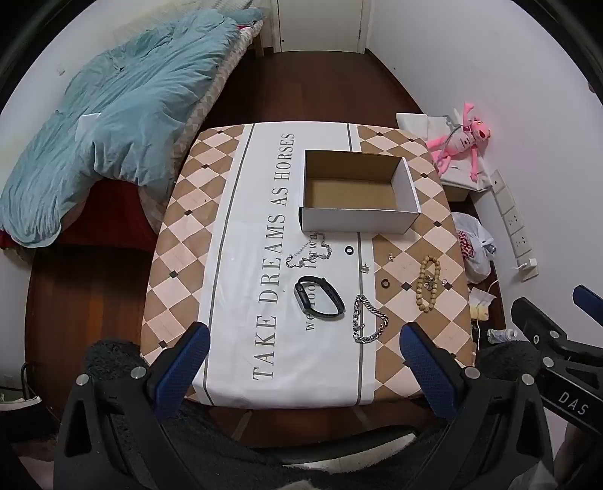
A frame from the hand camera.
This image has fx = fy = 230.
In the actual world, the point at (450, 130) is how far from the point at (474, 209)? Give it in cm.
39.5
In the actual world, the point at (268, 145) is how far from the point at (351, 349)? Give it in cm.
43.0
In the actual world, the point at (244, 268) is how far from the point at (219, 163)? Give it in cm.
24.8
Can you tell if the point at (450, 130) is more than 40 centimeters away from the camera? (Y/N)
Y.
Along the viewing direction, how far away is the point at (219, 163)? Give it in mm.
444
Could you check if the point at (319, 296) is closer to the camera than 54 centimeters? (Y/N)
Y.
